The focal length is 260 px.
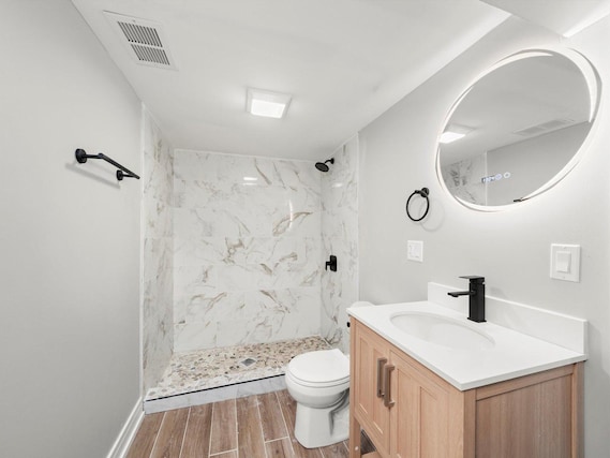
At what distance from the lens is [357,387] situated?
1.31 metres

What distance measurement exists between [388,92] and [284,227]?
1.89 metres

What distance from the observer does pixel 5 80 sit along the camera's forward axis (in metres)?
0.77

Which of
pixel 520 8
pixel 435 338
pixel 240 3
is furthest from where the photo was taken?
pixel 435 338

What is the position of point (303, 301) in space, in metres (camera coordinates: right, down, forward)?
(-0.01, 0.91, 3.18)

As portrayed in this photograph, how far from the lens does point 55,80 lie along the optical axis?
0.97 metres

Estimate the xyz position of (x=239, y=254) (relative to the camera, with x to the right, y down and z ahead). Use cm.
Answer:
(-76, 30, 301)

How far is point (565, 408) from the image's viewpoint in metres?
0.81

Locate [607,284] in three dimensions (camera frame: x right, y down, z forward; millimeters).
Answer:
(927, 171, 774)

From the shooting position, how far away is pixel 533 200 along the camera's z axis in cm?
96

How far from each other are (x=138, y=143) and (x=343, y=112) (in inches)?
57.6

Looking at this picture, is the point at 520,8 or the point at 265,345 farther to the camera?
the point at 265,345

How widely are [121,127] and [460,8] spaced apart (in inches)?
70.2

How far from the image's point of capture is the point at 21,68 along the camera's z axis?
2.72 ft

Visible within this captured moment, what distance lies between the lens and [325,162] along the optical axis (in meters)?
2.92

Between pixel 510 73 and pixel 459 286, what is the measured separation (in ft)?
3.15

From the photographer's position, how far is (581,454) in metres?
0.82

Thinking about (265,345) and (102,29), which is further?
(265,345)

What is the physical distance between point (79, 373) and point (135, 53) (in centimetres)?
154

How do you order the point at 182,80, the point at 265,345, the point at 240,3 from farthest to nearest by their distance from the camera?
the point at 265,345 → the point at 182,80 → the point at 240,3

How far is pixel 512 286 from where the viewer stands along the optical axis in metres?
1.03

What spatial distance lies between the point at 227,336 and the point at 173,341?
0.56 meters

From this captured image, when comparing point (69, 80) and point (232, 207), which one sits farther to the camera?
point (232, 207)
